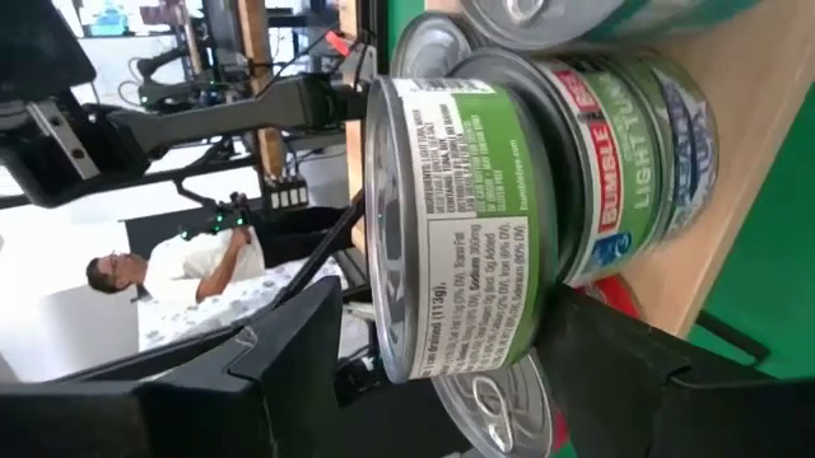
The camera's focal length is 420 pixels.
**Operator question: how far should I jog the arm left/right and up/down to center on the green-label tin located at (464,229)? I need it in inches. Number only. Use signs: + is right and up.**
(0.1, 0.9)

